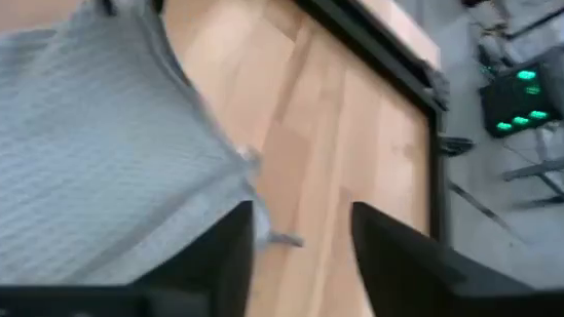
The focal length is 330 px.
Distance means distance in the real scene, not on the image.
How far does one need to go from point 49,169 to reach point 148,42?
0.116m

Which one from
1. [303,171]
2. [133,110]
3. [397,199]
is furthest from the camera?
[397,199]

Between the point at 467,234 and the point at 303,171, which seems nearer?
the point at 303,171

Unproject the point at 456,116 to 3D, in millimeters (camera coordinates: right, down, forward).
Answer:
(1378, -333, 2725)

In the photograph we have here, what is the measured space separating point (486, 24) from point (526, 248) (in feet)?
8.220

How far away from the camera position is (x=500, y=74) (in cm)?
345.8

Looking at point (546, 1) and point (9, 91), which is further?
point (546, 1)

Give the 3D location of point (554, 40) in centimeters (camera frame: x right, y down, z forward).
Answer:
(286.4, -124.4, 368.6)

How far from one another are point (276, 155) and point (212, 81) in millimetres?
85

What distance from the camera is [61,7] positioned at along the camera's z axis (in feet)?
0.738

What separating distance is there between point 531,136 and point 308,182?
11.687 feet

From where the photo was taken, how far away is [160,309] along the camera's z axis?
0.044 metres

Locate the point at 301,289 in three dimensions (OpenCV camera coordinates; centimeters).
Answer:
(1.6, 10.7, 27.3)

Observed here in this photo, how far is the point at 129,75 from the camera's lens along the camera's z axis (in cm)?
22.9

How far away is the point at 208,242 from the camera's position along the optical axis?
0.075 meters

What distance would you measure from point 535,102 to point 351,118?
314.9 centimetres

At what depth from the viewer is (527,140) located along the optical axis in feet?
10.241

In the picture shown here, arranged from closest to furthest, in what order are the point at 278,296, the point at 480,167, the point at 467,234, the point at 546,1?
the point at 278,296 < the point at 467,234 < the point at 480,167 < the point at 546,1

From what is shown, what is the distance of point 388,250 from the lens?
79 mm

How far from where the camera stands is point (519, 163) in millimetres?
3123

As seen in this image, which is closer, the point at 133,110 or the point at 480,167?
the point at 133,110

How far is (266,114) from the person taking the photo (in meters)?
0.311

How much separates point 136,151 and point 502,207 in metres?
3.101
